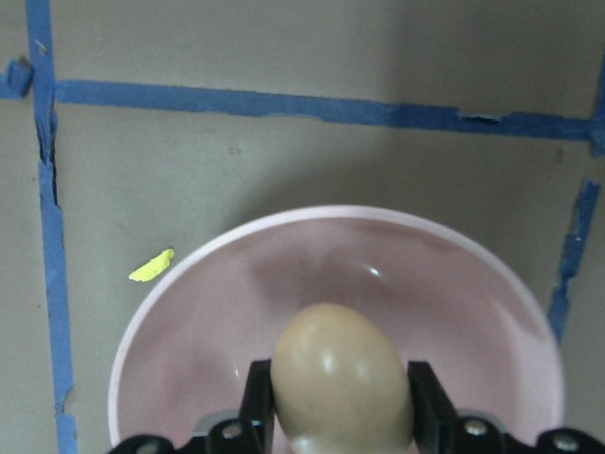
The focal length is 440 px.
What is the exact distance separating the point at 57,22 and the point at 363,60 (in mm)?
125

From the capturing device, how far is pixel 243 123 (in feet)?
0.623

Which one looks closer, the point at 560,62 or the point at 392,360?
the point at 392,360

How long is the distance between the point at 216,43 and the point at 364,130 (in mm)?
71

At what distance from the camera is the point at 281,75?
0.185m

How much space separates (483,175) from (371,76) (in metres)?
0.065

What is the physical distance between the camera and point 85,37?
0.596ft

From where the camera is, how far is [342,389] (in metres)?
0.127

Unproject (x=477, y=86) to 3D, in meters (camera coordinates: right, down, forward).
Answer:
(0.073, -0.058, 0.185)

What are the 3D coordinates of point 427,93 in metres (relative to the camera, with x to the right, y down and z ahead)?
(0.052, -0.056, 0.186)

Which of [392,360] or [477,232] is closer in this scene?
[392,360]

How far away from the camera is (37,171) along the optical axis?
196 mm

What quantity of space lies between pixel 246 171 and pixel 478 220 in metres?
0.106

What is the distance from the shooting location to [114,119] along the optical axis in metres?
0.190

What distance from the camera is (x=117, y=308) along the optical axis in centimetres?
21.2

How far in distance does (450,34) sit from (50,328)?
0.737 ft

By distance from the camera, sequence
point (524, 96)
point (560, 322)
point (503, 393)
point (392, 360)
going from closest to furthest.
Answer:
point (392, 360) < point (503, 393) < point (524, 96) < point (560, 322)

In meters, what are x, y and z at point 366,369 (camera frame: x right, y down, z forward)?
(0.019, 0.041, 0.129)

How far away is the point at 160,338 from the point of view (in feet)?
0.526

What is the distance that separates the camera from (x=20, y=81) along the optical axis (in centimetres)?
18.6

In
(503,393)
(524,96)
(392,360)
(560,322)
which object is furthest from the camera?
(560,322)

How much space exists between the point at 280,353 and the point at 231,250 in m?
0.053
